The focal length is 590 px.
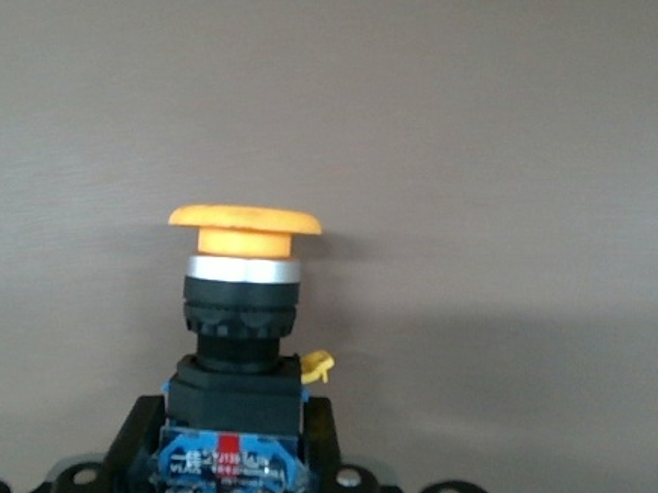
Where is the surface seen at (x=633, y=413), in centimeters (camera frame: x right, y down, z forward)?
(9.1, 5.0, 18.6)

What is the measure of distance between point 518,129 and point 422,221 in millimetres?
42

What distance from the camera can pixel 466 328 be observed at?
0.605 feet

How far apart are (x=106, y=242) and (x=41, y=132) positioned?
42 millimetres

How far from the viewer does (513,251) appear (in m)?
0.187

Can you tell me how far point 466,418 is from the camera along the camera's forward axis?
183 mm

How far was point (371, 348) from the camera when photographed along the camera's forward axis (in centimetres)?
18.3

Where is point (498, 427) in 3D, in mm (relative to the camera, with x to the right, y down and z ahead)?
(50, 54, 184)

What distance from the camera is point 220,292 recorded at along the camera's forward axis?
0.453 feet

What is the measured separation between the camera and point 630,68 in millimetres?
192

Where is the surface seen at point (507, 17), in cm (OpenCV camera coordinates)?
(5.7, -7.4, 19.0)

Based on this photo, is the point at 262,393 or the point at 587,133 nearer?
the point at 262,393

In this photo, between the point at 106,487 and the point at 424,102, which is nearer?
the point at 106,487

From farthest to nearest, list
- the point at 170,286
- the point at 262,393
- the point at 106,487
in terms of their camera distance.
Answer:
the point at 170,286, the point at 262,393, the point at 106,487

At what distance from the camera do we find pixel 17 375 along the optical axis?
17.6 cm

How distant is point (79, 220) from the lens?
0.179m

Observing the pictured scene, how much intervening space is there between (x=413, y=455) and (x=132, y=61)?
152 millimetres

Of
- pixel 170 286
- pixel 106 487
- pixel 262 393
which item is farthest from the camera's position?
pixel 170 286

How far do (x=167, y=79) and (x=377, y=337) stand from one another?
106 millimetres

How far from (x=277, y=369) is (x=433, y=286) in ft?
0.208

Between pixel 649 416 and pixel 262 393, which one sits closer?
pixel 262 393

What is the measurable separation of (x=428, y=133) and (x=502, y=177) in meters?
0.027

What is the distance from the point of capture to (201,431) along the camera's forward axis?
0.442ft
